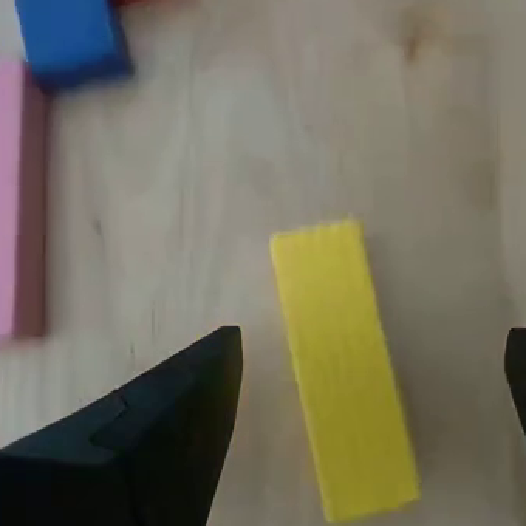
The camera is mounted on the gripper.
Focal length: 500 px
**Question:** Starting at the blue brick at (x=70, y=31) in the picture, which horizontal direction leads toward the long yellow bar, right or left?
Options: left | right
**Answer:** right

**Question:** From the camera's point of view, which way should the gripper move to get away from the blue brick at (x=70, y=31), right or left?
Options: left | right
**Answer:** right

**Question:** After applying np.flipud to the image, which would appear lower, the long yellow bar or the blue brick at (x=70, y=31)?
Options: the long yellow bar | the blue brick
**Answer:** the blue brick

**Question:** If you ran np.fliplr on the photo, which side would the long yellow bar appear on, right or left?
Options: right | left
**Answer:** left

